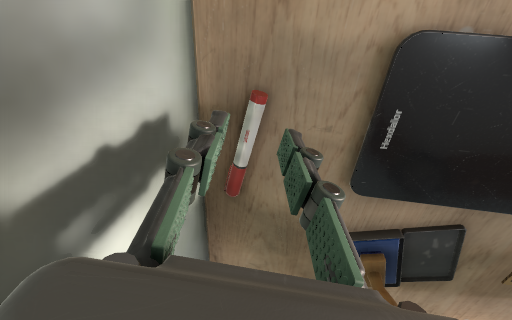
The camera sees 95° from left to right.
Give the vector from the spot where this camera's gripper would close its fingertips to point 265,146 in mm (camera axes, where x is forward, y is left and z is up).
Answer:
(105, -12, 6)

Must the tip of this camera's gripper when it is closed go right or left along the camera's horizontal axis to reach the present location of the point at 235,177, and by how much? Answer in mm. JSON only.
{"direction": "left", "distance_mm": 23}

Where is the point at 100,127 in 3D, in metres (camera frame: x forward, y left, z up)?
(0.124, 0.081, 0.017)

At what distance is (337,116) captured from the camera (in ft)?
0.808

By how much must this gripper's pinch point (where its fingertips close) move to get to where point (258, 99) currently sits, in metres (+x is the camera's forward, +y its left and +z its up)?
(0.060, -0.004, 0.049)

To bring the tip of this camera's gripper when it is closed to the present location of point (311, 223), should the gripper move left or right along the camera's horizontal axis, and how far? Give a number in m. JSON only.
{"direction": "right", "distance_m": 0.029}

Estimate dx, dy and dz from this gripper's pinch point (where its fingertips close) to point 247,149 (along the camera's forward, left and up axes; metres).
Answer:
(0.091, 0.008, 0.002)

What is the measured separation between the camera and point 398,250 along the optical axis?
320mm

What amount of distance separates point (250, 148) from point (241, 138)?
0.050ft

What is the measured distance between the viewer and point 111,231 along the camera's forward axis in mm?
143

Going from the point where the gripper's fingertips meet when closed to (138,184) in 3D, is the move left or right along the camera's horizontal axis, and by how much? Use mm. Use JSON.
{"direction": "left", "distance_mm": 81}

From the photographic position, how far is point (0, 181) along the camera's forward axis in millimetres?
81

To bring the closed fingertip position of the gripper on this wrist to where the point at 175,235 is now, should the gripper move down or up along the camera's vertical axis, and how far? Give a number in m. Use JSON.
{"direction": "down", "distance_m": 0.037}

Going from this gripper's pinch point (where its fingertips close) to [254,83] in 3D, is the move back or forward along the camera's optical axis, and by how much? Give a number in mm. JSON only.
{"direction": "forward", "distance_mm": 69}

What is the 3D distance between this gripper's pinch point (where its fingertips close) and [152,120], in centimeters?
7.7

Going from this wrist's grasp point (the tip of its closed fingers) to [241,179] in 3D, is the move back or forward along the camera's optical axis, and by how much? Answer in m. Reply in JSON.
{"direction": "forward", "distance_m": 0.116}

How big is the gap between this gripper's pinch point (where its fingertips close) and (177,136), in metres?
0.090

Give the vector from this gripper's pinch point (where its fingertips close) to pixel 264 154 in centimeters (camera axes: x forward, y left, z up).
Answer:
(11.1, -1.1, -0.3)

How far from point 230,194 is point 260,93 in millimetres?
130

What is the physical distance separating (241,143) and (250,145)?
0.033ft
